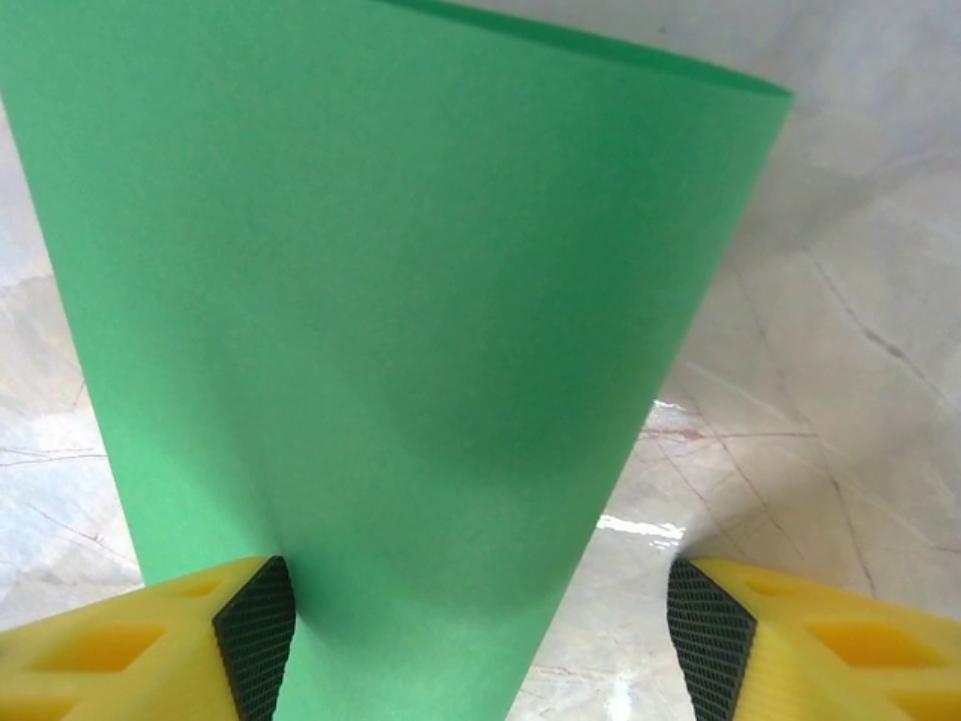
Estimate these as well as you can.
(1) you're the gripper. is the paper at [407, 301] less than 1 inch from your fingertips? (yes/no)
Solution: no
